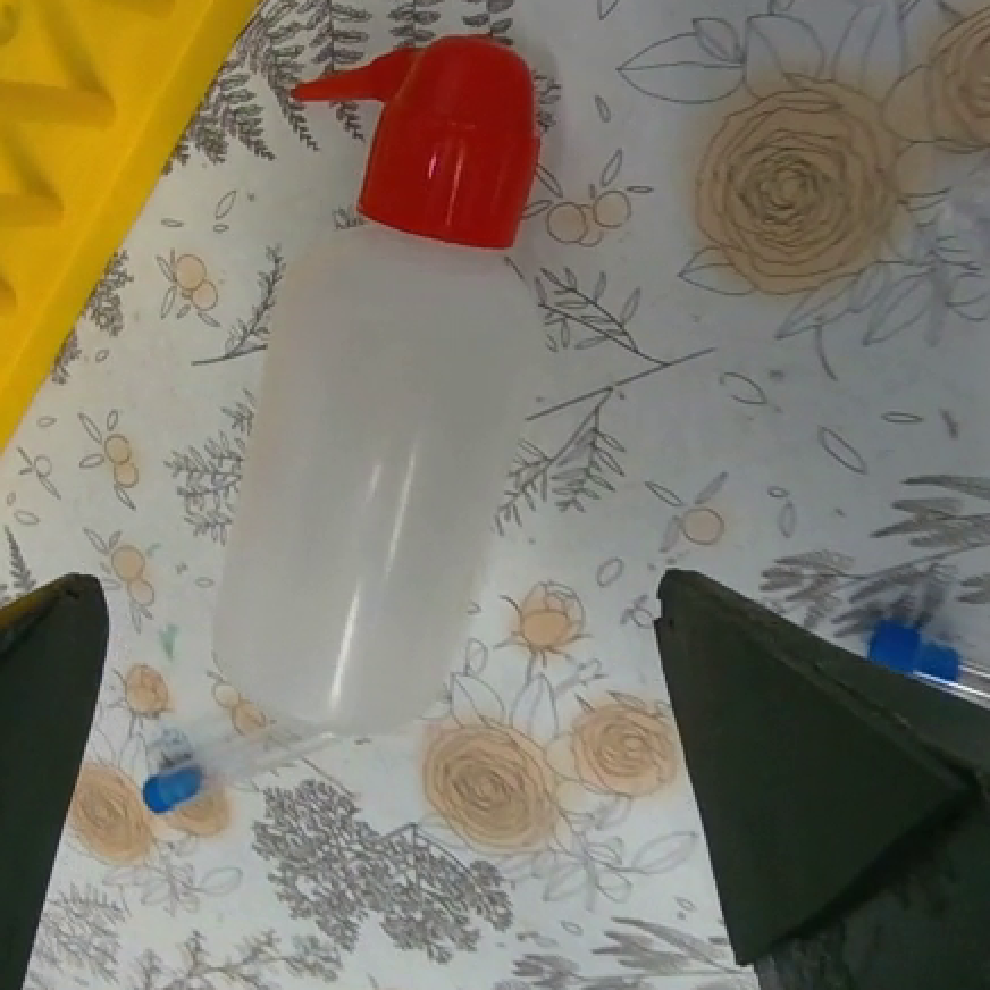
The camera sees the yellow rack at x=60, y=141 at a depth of 25.7 cm.
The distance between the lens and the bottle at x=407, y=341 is 19.8 cm.
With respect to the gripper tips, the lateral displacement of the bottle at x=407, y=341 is 0.5 cm right.
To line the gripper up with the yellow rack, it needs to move 8.5 cm left.
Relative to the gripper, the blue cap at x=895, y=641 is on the right.
